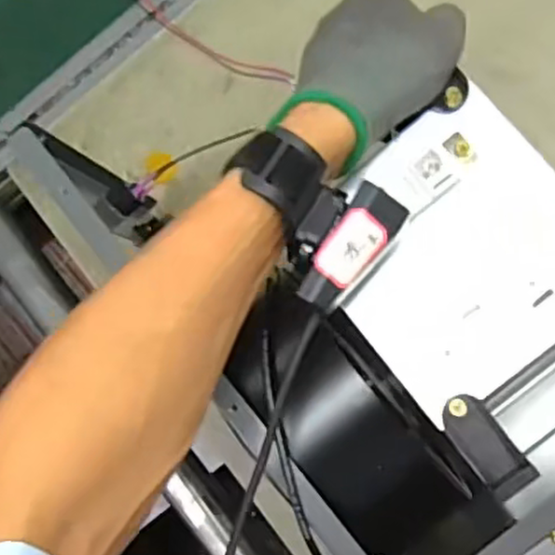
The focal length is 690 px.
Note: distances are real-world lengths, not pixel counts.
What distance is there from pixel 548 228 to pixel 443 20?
0.128 m

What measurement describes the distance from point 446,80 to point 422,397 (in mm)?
177

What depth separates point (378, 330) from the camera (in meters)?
0.402

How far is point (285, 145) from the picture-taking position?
327mm

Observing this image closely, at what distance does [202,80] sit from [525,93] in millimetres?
308

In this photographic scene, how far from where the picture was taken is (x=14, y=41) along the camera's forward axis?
75.1 centimetres

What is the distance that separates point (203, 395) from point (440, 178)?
0.179 meters

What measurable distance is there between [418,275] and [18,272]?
0.495 m

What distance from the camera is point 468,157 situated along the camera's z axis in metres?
0.401

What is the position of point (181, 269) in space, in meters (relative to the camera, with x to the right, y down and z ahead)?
(-0.040, -0.003, 0.301)

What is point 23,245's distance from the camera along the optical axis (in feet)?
2.498

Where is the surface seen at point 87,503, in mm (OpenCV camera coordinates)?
(-73, 87, 267)

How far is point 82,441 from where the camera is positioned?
0.874 feet

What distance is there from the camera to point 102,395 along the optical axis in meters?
0.273

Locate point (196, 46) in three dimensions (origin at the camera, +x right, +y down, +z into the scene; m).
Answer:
(-0.077, -0.225, 0.702)

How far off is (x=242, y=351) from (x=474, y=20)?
42.6 cm

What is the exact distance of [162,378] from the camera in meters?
0.292

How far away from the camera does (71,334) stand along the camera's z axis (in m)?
0.287
